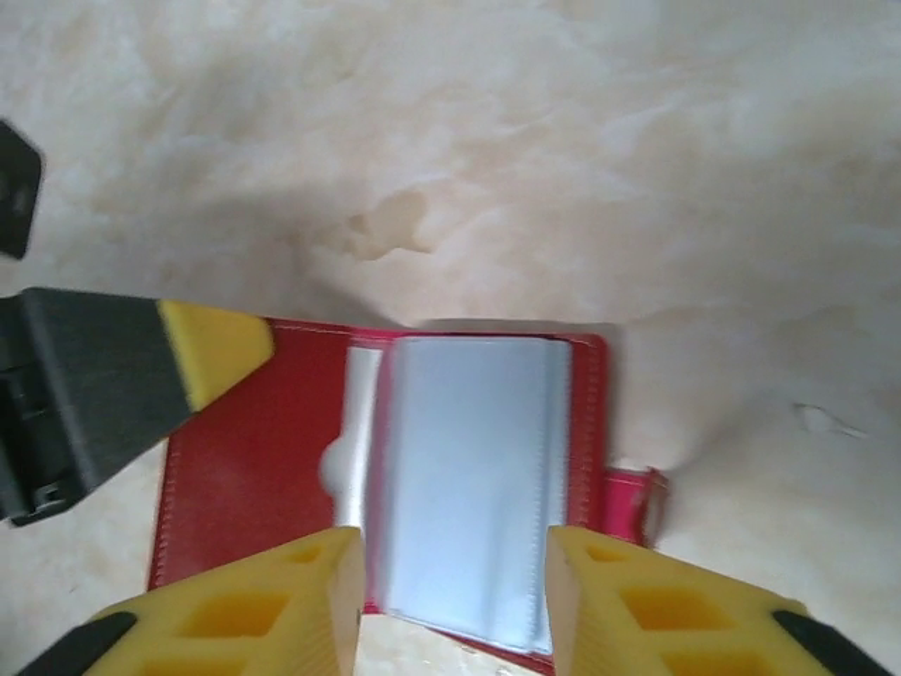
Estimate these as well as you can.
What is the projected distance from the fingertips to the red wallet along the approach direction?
Around 8.0cm forward.

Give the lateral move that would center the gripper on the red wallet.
7.2cm left, roughly.

